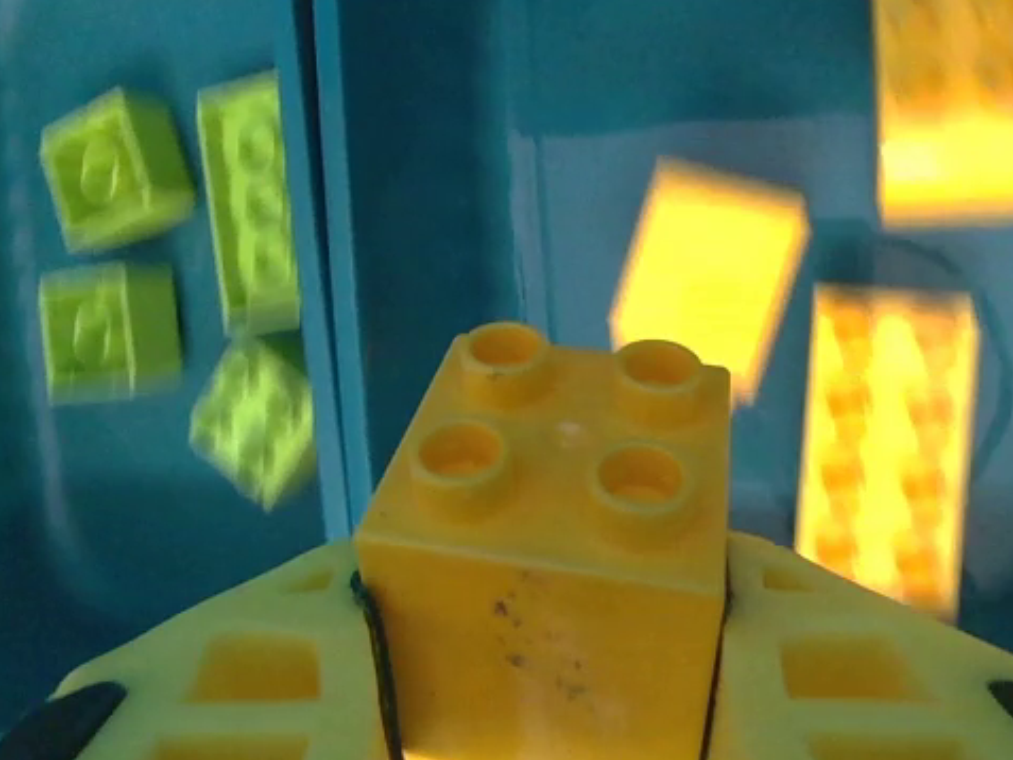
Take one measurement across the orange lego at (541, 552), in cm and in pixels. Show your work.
Real size ≈ 3.1 cm
Opposite edges: (355, 546), (722, 559)
Apparent size = √((722 - 355)² + (559 - 546)²) = 367 px
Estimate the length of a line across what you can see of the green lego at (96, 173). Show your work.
Real size ≈ 3.8 cm
Opposite edges: (50, 187), (180, 148)
Apparent size = √((180 - 50)² + (187 - 148)²) = 136 px
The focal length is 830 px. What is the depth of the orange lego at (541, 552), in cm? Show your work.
Depth = focal length · real size / apparent size = 830 · 3.1 / 367 = 7.0 cm
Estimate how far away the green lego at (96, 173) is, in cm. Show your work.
Depth = focal length · real size / apparent size = 830 · 3.8 / 136 = 23.2 cm
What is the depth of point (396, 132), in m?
0.181
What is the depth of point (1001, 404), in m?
0.186
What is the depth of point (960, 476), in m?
0.171
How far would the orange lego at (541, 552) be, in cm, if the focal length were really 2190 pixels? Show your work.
Depth = focal length · real size / apparent size = 2190 · 3.1 / 367 = 18.5 cm
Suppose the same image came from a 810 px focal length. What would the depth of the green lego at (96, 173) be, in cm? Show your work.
Depth = focal length · real size / apparent size = 810 · 3.8 / 136 = 22.6 cm
